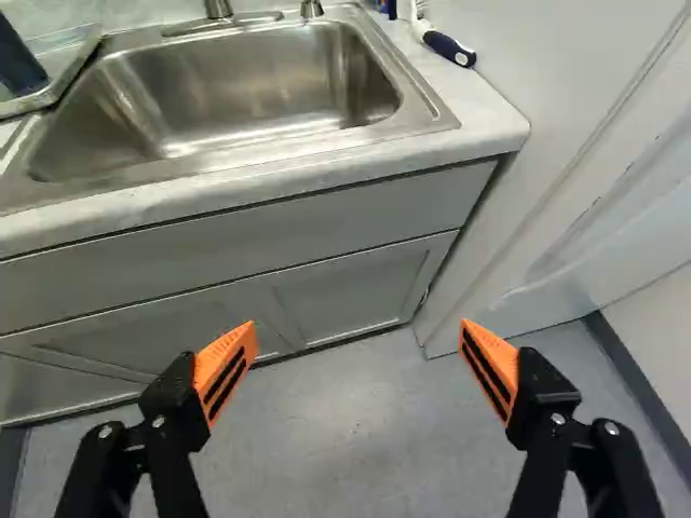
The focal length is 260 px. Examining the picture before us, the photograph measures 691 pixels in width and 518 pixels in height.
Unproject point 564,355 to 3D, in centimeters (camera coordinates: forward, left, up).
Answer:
(105.4, -86.1, -35.9)

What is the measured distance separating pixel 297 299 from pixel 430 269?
336mm

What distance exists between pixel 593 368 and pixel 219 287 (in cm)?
138.6

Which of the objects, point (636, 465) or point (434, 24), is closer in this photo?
point (636, 465)

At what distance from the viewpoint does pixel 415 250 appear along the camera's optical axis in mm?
551

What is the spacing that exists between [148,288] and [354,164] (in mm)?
386

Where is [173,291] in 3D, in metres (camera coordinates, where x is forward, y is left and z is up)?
(0.445, 0.316, -0.040)

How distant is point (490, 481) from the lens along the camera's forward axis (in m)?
0.852

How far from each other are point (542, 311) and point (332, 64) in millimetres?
876

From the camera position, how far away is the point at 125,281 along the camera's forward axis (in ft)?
1.267

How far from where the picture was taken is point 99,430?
10.0cm

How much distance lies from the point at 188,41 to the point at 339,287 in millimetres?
610

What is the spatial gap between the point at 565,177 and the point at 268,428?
3.599ft

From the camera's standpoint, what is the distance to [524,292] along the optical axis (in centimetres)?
51.9

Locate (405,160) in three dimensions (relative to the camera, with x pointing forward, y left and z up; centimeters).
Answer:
(33.5, -6.5, 14.1)

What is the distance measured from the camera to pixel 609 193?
28.0cm

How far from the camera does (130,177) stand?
0.302m

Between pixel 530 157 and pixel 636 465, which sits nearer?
pixel 636 465

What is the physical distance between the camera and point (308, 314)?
700mm

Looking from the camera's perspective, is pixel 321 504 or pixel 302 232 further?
pixel 321 504

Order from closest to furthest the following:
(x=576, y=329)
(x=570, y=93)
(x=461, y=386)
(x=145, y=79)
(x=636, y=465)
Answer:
(x=636, y=465), (x=570, y=93), (x=145, y=79), (x=461, y=386), (x=576, y=329)

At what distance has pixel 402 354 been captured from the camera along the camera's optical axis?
1065 mm

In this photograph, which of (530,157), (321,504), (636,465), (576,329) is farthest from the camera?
(576,329)
